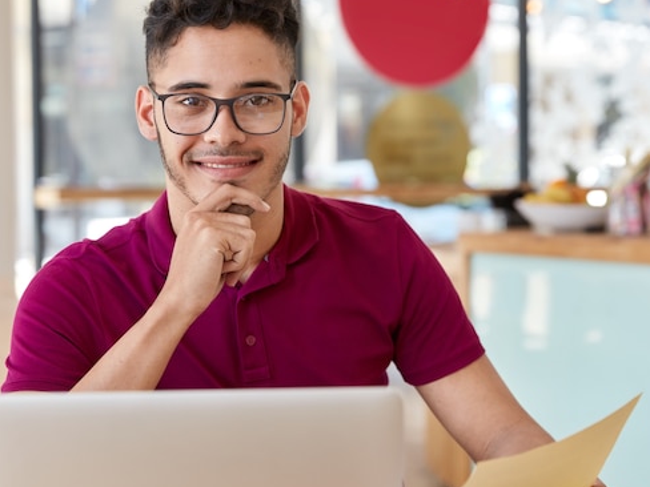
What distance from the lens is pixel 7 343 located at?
250 centimetres

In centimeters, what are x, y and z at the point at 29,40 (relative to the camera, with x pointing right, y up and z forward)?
(-162, 111, 659)

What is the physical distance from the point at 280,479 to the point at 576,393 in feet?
8.47

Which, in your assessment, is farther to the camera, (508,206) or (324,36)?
(324,36)

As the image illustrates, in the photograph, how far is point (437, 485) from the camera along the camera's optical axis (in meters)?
4.20

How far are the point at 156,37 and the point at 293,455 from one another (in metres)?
0.79

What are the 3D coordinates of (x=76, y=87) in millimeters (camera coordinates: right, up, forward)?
(-1372, 864, 6632)

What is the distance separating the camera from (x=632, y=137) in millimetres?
7724

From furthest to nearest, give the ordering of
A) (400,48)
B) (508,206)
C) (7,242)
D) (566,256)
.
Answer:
(400,48) > (7,242) > (508,206) > (566,256)

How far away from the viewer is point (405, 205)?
7.14 meters

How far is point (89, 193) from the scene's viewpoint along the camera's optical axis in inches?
254

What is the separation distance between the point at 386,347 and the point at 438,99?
5.82m

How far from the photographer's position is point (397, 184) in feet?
23.5

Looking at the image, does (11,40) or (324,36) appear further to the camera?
(324,36)

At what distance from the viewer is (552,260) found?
3559 millimetres

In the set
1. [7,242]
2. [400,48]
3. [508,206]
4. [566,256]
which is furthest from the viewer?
[400,48]

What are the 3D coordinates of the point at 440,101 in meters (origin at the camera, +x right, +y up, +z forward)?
(0.71, 0.88, 7.42)

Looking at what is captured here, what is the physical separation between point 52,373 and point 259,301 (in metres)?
0.30

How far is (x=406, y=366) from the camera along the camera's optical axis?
5.73 feet

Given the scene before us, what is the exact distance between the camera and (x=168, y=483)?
1004mm

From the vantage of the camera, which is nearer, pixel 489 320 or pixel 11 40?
pixel 489 320

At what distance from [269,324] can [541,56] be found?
6294 millimetres

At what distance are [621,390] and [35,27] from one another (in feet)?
14.3
